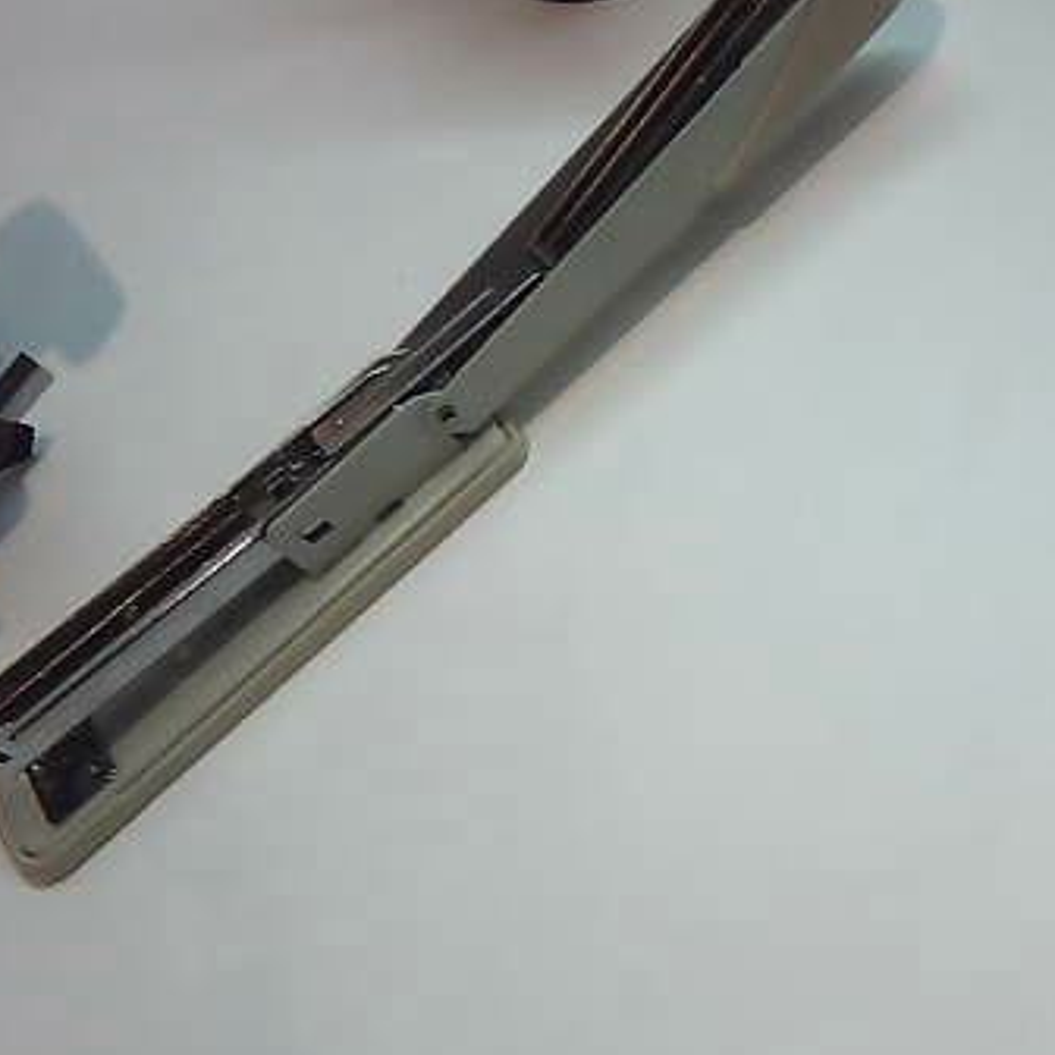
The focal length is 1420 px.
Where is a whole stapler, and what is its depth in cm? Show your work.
Pixel: (136, 686)
Edge pixels: (399, 343), (517, 469)
Apparent size = sqrt((517 - 399)^2 + (469 - 343)^2) = 173 px
Real size ≈ 3.9 cm
Depth = focal length * real size / apparent size = 1420 * 3.9 / 173 = 32.0 cm
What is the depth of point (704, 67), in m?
0.32
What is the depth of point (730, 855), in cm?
28.3
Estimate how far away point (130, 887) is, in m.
0.34
